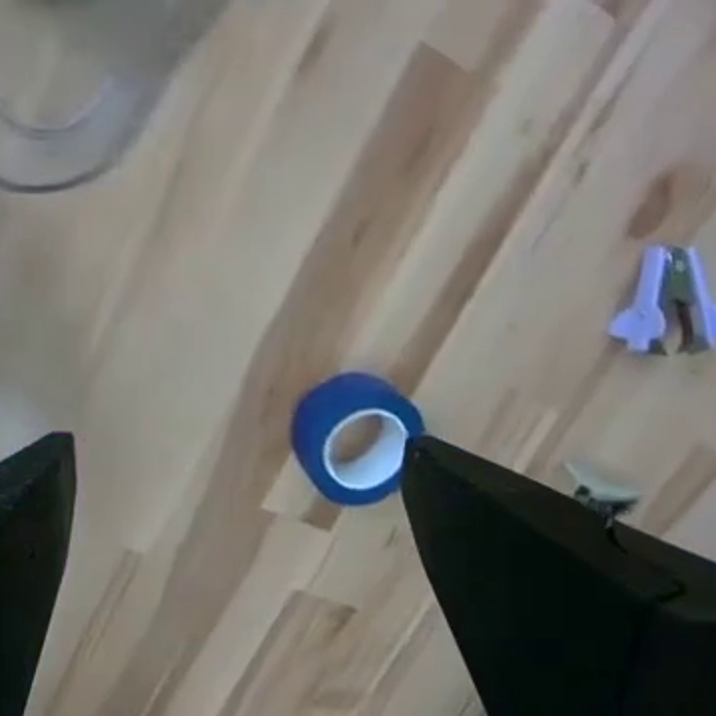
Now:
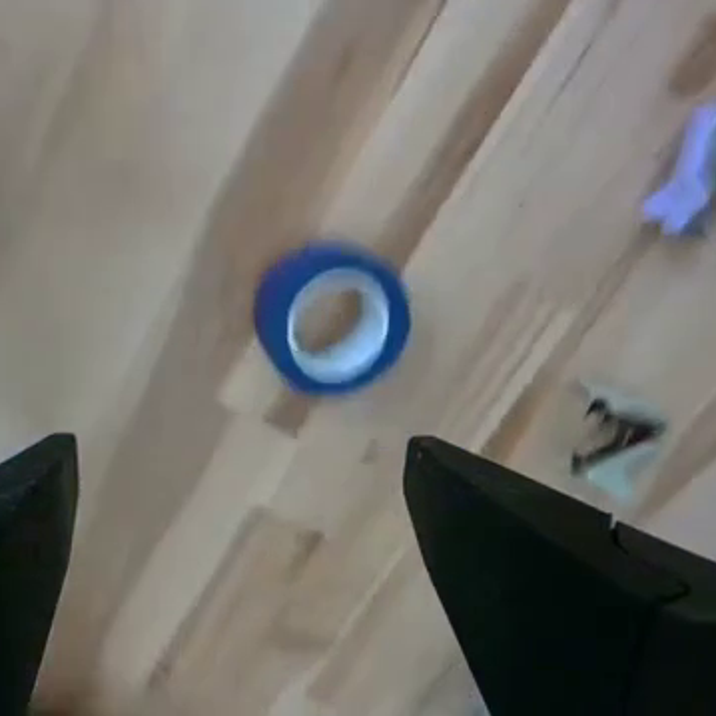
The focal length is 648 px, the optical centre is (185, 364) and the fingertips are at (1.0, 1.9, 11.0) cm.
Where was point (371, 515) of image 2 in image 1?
[393, 584]
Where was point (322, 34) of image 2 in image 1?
[344, 209]
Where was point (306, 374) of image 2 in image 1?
[337, 481]
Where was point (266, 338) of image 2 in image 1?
[302, 454]
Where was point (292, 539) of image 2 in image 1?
[326, 615]
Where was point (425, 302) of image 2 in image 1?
[435, 412]
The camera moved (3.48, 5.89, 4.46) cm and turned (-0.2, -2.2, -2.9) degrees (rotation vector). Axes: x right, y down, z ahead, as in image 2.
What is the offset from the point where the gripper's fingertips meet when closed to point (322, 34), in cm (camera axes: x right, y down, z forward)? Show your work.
Same point in image 1: (344, 209)
Lens distortion: small
Without the rotation = (344, 209) rotated by (0.2, 2.2, 2.9) degrees = (379, 214)
Disparity in y = 214 − 34 = 180 px
Pixels from centre = 214 − 364 = -150 px
Depth = (focal length × move down − pixels from centre × move ahead) / disparity = (648 × 5.89 − (-150) × 4.46) / 180 = (3816.72 − (-669)) / 180 = 4485.72 / 180 = 24.9 cm
Right of the camera = (x − centre x) × depth / focal length = (322 − 185) × 24.9 / 648 = 5.3 cm
Down from the camera = (y − centre y) × depth / focal length = (34 − 364) × 24.9 / 648 = -12.7 cm
From the fingertips = (right, down, depth) − fingertips = (5.3, -12.7, 24.9) − (1.0, 1.9, 11.0) = (4.3, -14.6, 13.9) cm
If I closed now, would that point be between the fingertips? no
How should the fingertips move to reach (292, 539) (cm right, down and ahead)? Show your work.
Same point in image 1: (326, 615)
Lens distortion: small
Without the rotation = (326, 615) rotated by (0.2, 2.2, 2.9) degrees = (339, 622)
Disparity in y = 622 − 539 = 83 px
Pixels from centre = 622 − 364 = 258 px
Depth = (focal length × move down − pixels from centre × move ahead) / disparity = (648 × 5.89 − 258 × 4.46) / 83 = (3816.72 − 1150.68) / 83 = 2666.04 / 83 = 32.1 cm
Right of the camera = (x − centre x) × depth / focal length = (292 − 185) × 32.1 / 648 = 5.3 cm
Down from the camera = (y − centre y) × depth / focal length = (539 − 364) × 32.1 / 648 = 8.7 cm
From the fingertips = (right, down, depth) − fingertips = (5.3, 8.7, 32.1) − (1.0, 1.9, 11.0) = (4.3, 6.8, 21.1) cm
If I closed now, would that point be between the fingertips? no
